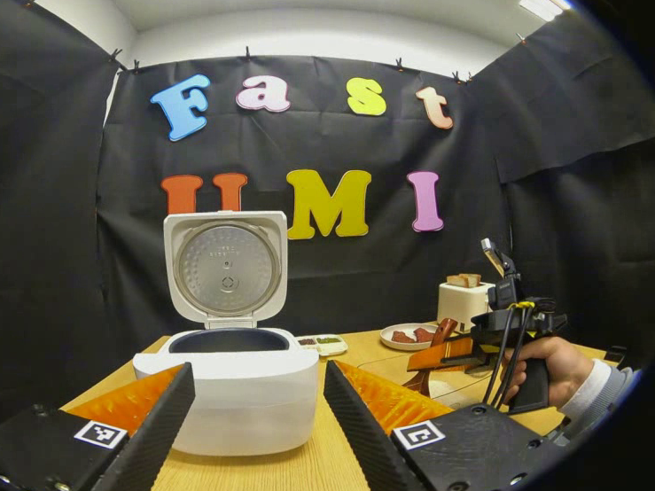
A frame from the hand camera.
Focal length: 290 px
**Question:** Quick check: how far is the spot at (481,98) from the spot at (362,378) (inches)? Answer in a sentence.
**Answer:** The direct distance between the spot at (481,98) and the spot at (362,378) works out to 62.4 inches.

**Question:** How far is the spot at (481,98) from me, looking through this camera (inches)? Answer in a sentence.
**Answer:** The spot at (481,98) appears at a camera distance of 44.3 inches.

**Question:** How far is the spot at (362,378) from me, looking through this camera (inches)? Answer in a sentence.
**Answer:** The picture puts the spot at (362,378) at a depth of 5.0 inches.

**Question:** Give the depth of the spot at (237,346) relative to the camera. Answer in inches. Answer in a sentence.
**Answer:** In this image, the depth of the spot at (237,346) is roughly 19.3 inches.

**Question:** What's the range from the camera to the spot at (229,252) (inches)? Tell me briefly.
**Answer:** The spot at (229,252) is at a depth of 20.1 inches.

